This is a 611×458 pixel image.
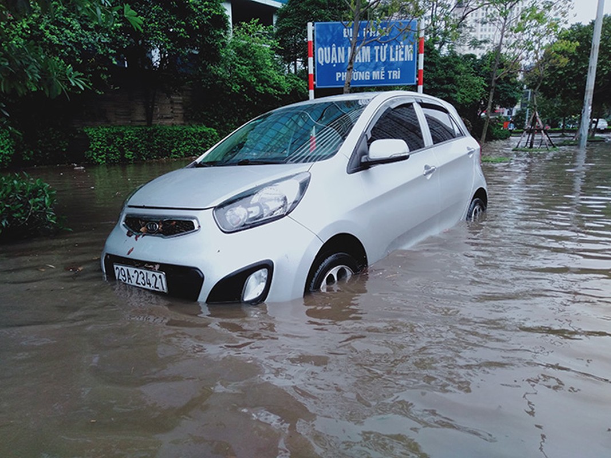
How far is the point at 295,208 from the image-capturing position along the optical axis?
2.88 meters

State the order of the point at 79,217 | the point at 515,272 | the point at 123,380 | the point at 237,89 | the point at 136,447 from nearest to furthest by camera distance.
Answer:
1. the point at 136,447
2. the point at 123,380
3. the point at 515,272
4. the point at 79,217
5. the point at 237,89

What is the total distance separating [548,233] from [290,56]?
20.5m

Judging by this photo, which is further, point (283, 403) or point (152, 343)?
point (152, 343)

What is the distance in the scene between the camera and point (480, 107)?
38875 millimetres

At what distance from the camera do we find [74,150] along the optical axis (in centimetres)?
1403

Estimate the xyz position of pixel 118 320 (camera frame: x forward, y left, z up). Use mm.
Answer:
(2746, 1078, -531)

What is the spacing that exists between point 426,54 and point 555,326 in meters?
27.1

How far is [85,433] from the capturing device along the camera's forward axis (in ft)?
5.74

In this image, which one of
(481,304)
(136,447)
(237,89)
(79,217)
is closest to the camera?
(136,447)

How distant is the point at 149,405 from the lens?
192 centimetres

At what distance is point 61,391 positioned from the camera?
6.66 ft

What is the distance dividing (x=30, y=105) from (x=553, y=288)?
14.3m

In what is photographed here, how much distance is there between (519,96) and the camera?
39.3m

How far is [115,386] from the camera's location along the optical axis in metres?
2.07

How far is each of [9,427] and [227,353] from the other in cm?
93

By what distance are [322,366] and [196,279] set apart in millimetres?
919

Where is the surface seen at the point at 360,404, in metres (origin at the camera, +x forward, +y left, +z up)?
(1.92, -0.22, -0.71)

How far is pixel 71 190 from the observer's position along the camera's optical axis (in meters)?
8.27

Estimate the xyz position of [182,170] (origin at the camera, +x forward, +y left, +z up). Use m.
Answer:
(3.79, 0.98, 0.47)

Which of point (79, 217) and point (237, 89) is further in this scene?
point (237, 89)

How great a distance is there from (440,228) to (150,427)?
323 centimetres
